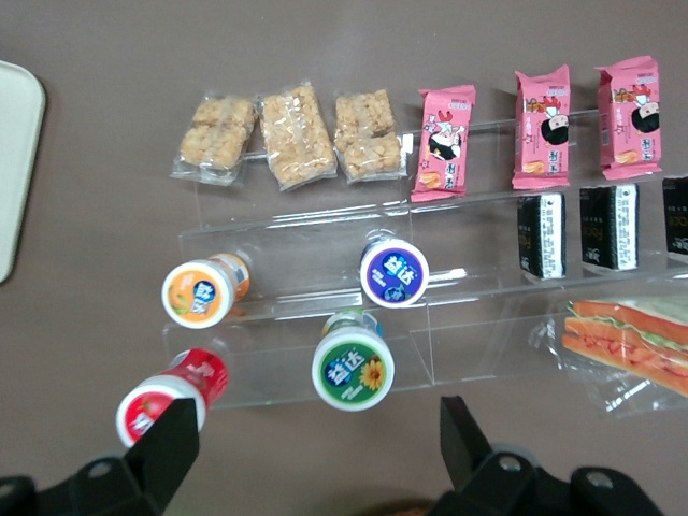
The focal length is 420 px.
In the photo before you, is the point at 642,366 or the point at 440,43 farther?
the point at 440,43

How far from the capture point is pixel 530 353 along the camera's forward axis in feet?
1.665

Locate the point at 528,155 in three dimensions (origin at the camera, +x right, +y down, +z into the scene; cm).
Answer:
(18.4, -10.6, 42.3)

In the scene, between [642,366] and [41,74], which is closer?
[642,366]

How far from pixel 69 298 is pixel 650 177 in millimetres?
696

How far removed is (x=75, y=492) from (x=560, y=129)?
1.534 ft

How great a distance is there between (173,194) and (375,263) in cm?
29.4

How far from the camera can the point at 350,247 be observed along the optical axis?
0.498m

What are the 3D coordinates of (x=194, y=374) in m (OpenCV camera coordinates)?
(-0.118, 0.088, 0.314)

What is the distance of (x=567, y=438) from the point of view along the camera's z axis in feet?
1.714

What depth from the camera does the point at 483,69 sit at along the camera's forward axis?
18.85 inches

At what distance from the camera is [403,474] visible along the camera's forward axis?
0.529m

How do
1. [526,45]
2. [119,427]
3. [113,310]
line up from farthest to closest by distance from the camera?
[113,310]
[526,45]
[119,427]

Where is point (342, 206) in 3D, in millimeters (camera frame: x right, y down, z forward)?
(-8, -62, 495)

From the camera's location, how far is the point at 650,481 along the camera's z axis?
528 mm

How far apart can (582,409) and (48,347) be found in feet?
2.210

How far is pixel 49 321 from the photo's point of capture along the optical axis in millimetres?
509

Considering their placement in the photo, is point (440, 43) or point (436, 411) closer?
point (440, 43)

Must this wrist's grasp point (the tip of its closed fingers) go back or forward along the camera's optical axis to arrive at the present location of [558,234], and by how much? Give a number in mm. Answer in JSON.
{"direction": "forward", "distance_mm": 199}

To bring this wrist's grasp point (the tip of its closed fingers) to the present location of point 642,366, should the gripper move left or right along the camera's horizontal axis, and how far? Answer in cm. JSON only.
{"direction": "right", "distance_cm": 22.0}

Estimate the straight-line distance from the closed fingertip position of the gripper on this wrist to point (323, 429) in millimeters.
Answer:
404

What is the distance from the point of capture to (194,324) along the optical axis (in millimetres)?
337

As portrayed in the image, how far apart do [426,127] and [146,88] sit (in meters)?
0.328

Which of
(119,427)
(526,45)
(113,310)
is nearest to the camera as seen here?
(119,427)

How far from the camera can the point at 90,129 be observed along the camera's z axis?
48.6cm

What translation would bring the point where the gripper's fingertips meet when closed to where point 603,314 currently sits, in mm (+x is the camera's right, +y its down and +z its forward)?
(209, -10, 166)

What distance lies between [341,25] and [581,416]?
0.560 meters
